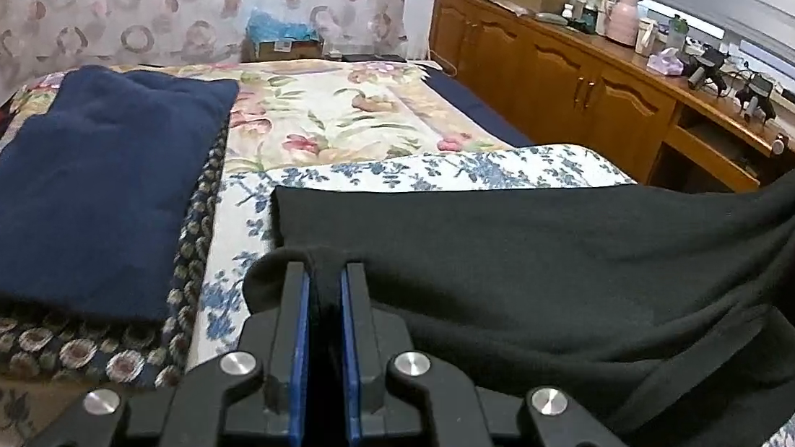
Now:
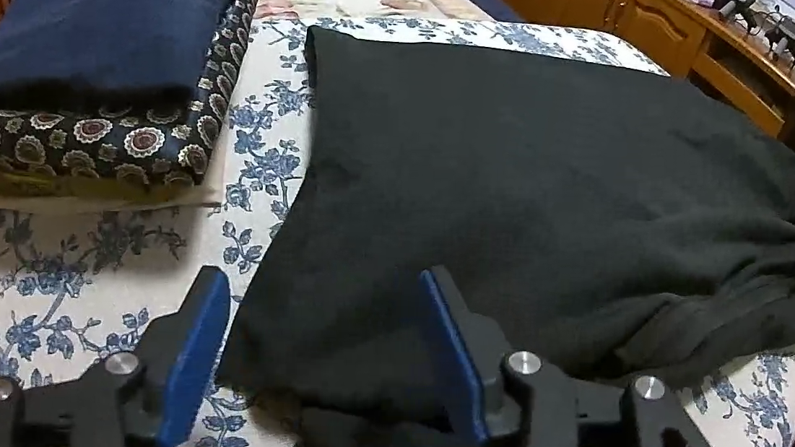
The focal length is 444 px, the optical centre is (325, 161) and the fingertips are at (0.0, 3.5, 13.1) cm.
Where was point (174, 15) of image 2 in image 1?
[140, 239]
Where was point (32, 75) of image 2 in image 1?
[16, 292]
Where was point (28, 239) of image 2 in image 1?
[26, 417]
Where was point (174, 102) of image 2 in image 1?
[147, 326]
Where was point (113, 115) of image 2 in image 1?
[95, 335]
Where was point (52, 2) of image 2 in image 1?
[25, 191]
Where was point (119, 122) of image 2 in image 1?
[101, 345]
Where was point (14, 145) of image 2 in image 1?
[8, 360]
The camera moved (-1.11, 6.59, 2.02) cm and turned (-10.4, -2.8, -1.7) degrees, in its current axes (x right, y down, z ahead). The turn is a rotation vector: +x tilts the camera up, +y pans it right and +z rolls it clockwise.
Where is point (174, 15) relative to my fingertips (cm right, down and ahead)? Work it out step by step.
In image 1: (140, 239)
Lens distortion: too large to triangulate
Depth ≈ 19.2 cm
Right of the camera ≈ -7.1 cm
Down from the camera ≈ -6.8 cm
From the fingertips = (right, down, depth) - fingertips = (-7.1, -6.8, 19.2) - (0.0, 3.5, 13.1) = (-7.1, -10.3, 6.1) cm
Between the fingers? no
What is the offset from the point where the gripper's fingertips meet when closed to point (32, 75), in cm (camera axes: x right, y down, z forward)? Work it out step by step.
In image 1: (16, 292)
Lens distortion: too large to triangulate
Depth ≈ 16.5 cm
Right of the camera ≈ -13.1 cm
Down from the camera ≈ -3.9 cm
From the fingertips = (right, down, depth) - fingertips = (-13.1, -3.9, 16.5) - (0.0, 3.5, 13.1) = (-13.1, -7.4, 3.4) cm
Between the fingers? no
